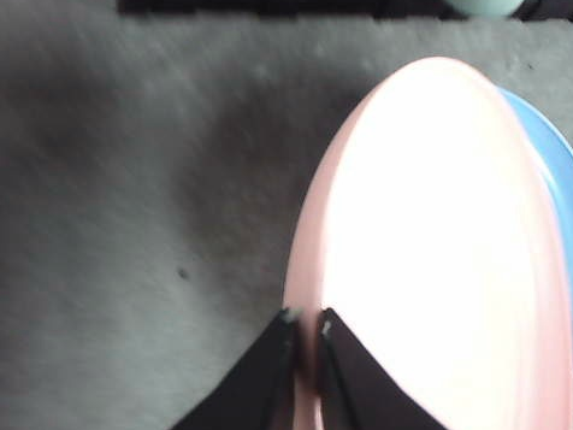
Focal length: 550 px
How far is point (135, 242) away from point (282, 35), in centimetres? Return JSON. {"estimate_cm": 15.1}
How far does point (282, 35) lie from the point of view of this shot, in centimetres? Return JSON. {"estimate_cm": 32.6}
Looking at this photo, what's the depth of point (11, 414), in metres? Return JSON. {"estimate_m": 0.239}
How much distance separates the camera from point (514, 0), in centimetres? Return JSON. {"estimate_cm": 27.2}
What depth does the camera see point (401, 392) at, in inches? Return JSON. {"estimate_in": 3.4}
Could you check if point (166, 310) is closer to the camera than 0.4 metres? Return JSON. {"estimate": true}
